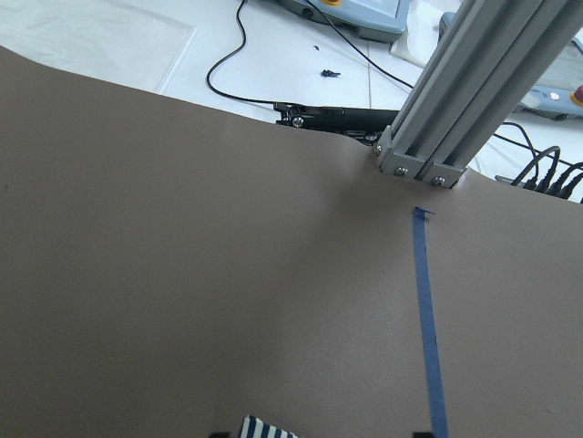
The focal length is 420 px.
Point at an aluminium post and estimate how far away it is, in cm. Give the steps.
Position in the image: (474, 91)
Endpoints: (436, 48), (511, 110)
Size in pixels = √((511 − 436)² + (110 − 48)²) = 97 px
Physical size ≈ 6.6 cm
Distance = focal length × physical size / size in pixels = 420 × 6.6 / 97 = 28.6 cm
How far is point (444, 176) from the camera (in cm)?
34.3
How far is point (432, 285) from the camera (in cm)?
29.5
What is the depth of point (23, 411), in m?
0.197
